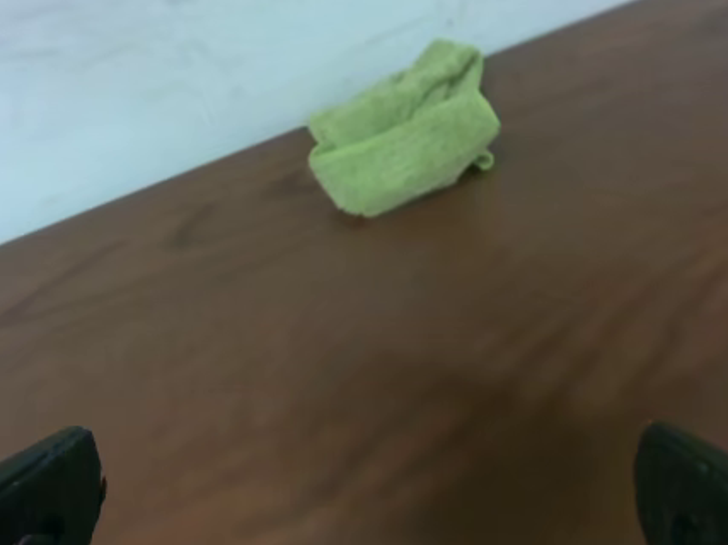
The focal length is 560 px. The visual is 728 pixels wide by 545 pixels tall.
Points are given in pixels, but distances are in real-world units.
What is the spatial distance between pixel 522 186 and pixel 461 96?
78mm

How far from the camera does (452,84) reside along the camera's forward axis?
1.335 feet

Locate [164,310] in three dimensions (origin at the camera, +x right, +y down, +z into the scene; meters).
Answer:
(-0.136, 0.026, 0.376)

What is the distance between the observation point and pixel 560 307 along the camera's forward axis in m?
0.31

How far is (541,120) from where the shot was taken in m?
0.44

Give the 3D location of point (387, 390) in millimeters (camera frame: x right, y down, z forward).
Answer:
(13, 63, 296)

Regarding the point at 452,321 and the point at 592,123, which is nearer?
the point at 452,321

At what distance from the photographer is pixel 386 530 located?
246mm

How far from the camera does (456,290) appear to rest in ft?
1.10

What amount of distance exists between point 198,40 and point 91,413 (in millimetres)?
294

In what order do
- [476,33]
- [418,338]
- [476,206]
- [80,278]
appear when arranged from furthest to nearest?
1. [476,33]
2. [80,278]
3. [476,206]
4. [418,338]

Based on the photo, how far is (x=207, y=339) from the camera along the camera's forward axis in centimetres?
34.9

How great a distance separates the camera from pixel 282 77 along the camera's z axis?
0.48m

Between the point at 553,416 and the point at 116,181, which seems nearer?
the point at 553,416

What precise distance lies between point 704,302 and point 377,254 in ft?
0.63

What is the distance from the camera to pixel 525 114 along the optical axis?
1.466 ft

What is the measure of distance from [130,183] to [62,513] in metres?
0.45

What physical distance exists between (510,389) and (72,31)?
0.40 meters

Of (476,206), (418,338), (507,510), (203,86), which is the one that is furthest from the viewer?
(203,86)

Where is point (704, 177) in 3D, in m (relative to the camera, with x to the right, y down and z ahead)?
(0.221, -0.061, 0.357)

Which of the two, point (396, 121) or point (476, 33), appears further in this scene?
point (476, 33)

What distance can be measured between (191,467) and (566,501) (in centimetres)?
18.5

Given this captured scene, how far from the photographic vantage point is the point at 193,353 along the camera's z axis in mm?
344
